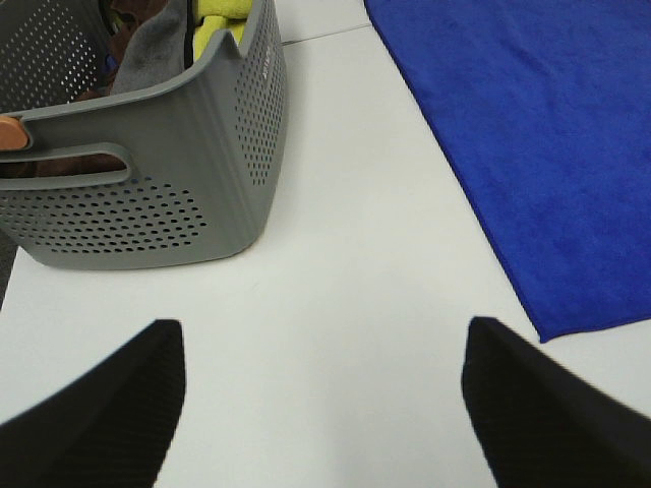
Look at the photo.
(1) how far is the basket located at (164,173) from the towel located at (539,142) in real life
Round it. Answer in a sentence.
Solution: The direct distance between the towel located at (539,142) and the basket located at (164,173) works out to 0.36 m.
(2) Taking 0.19 m as the threshold, is the basket located at (164,173) beyond it from the camera?
Solution: Yes
(3) What is the depth value of point (323,183)? Round it. Answer in a sentence.
Solution: From where the picture was taken, point (323,183) is about 0.51 m away.
(4) I need the actual distance from point (406,193) to point (125,70), not the on-screen one. Round it. Answer in a sentence.
Solution: From point (406,193) to point (125,70) it is 0.30 m.
(5) How far away does the towel located at (539,142) sit from the point where this was shot? Round it. Answer in a sentence.
Solution: The depth of the towel located at (539,142) is 0.50 m.
